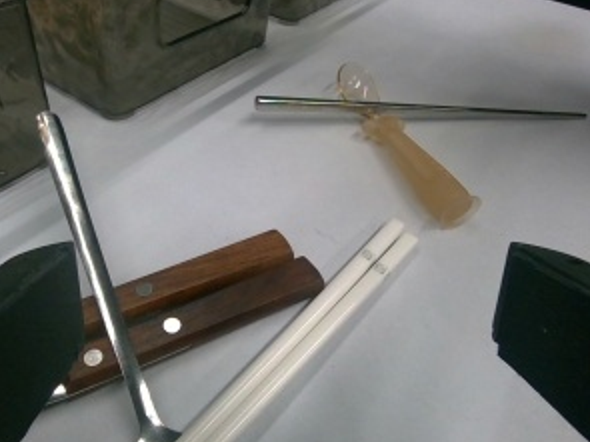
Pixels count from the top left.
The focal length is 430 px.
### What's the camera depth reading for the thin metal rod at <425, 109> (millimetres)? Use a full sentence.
From the lens, the thin metal rod at <425, 109> is about 286 mm away.

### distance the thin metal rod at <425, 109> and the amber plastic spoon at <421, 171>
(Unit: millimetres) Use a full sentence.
Measured point to point, the thin metal rod at <425, 109> and the amber plastic spoon at <421, 171> are 78 mm apart.

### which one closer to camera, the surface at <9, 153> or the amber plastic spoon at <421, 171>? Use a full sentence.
Between the surface at <9, 153> and the amber plastic spoon at <421, 171>, the one that comes first in depth is the surface at <9, 153>.

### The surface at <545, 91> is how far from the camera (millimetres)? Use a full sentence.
From where the picture was taken, the surface at <545, 91> is about 349 mm away.

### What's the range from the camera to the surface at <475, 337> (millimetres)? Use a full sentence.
From the viewpoint of this photo, the surface at <475, 337> is 173 mm away.

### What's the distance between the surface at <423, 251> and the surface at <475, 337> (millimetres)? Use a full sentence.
A straight line from the surface at <423, 251> to the surface at <475, 337> would be 44 mm long.

